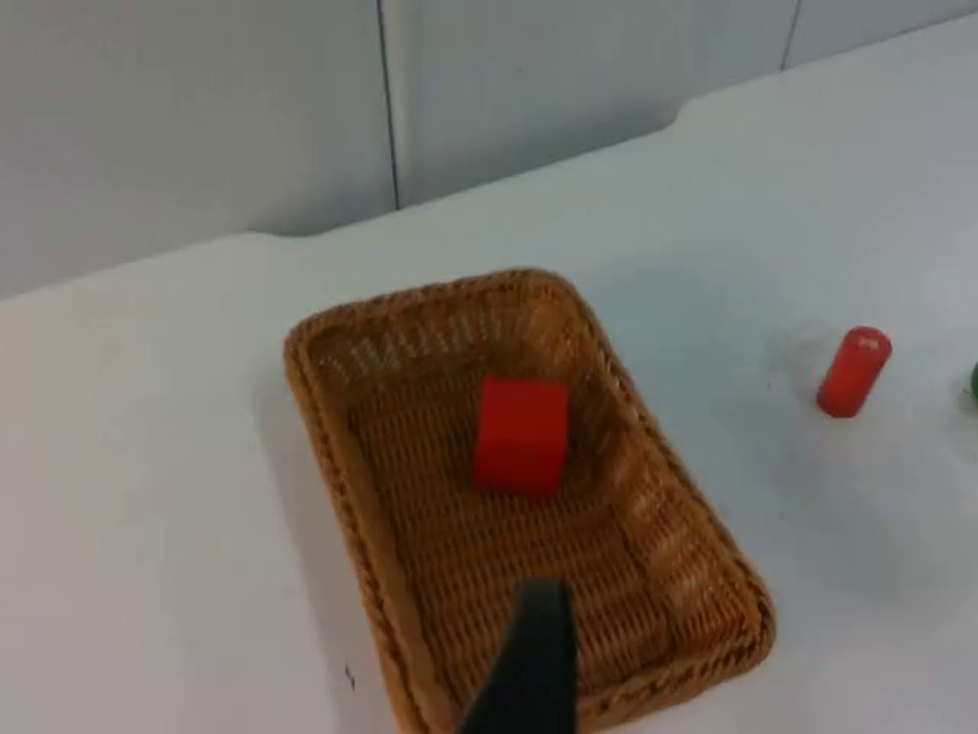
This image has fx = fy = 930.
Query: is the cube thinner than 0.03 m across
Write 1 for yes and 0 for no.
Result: 0
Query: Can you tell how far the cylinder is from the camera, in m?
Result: 0.585 m.
